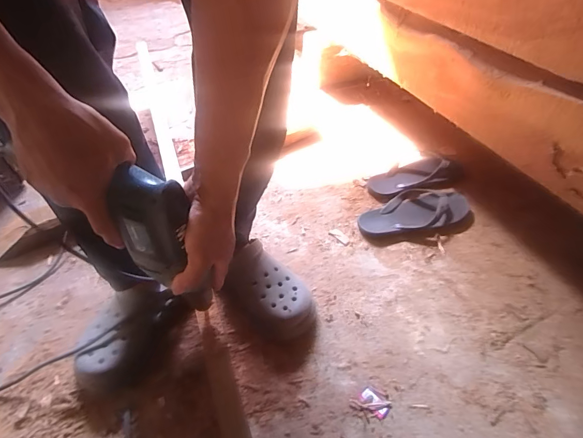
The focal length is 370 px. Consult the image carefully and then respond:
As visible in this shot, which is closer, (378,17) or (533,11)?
(533,11)

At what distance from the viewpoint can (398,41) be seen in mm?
974

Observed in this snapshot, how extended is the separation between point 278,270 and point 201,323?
0.680ft

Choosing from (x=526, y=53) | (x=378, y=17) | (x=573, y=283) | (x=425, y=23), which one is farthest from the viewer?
(x=378, y=17)

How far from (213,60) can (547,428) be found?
64.5 centimetres

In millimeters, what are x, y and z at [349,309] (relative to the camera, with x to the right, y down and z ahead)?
(104, 166, 679)

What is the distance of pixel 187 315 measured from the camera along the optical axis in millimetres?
651

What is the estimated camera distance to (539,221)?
82.7 centimetres

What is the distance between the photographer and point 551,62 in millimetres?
638

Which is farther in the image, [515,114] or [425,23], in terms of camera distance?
[425,23]

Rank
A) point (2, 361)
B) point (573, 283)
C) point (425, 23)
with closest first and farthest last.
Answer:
point (2, 361)
point (573, 283)
point (425, 23)

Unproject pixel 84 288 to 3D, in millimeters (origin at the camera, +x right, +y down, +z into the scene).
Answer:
(-408, 137, 707)

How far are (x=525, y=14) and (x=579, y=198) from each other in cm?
31.9

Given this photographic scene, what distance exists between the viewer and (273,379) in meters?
0.580

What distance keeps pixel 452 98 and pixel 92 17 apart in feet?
2.351

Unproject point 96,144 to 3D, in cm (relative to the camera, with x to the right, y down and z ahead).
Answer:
(-16.7, -6.4, 31.2)

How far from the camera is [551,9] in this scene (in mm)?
619

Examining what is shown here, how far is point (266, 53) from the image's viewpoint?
0.996 ft

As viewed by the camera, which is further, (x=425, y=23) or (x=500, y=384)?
(x=425, y=23)

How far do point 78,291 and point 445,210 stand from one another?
77.7cm

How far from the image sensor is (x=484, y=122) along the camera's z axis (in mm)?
776

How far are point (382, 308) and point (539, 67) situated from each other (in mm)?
485

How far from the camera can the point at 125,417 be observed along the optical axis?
534 mm
